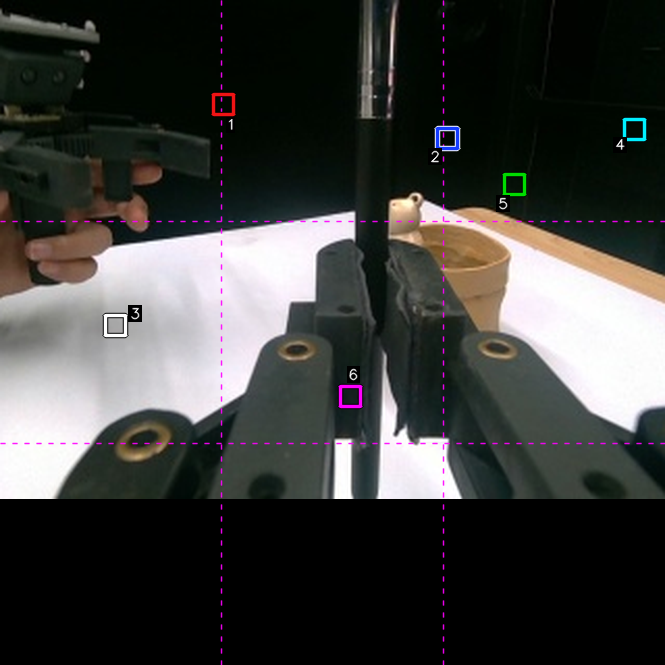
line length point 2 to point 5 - 26.5 cm.
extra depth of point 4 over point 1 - 34.1 cm.
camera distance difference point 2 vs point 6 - 130.7 cm.
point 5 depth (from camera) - 143.3 cm.
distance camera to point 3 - 34.0 cm.
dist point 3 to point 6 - 31.3 cm.
